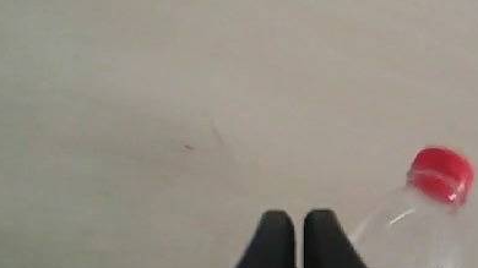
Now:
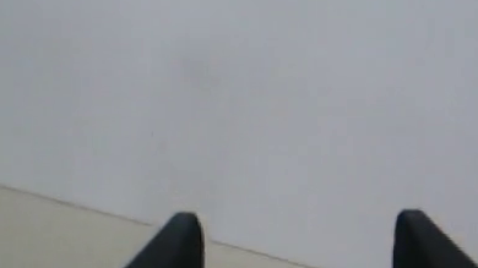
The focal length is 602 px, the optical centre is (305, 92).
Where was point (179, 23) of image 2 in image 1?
out of view
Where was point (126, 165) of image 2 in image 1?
out of view
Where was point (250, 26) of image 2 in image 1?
out of view
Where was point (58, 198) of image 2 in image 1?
out of view
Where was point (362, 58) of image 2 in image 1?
out of view
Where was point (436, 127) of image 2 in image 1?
out of view
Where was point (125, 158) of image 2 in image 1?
out of view
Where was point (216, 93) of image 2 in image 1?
out of view
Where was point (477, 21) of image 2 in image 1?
out of view
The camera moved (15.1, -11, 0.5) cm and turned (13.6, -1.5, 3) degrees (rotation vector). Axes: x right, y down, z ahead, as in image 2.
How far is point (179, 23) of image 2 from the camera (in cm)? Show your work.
In image 1: out of view, so can't triangulate
Depth: about 45.7 cm
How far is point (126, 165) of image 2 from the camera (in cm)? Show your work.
In image 1: out of view, so can't triangulate
Depth: about 51.0 cm
